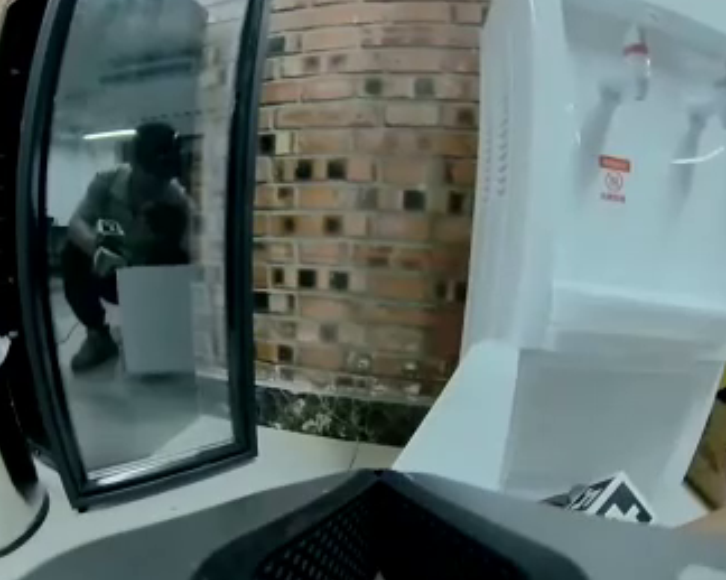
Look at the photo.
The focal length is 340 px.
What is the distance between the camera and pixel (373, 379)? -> 29.9 inches from the camera.
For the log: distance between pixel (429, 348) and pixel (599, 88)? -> Somewhere around 22.5 inches.
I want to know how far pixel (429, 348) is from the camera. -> About 28.4 inches from the camera.
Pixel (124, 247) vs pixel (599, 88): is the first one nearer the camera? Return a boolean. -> False
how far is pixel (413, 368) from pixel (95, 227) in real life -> About 26.2 inches, straight-line.
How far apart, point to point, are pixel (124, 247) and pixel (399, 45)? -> About 26.4 inches apart.
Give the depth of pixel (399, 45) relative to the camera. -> 25.1 inches from the camera.
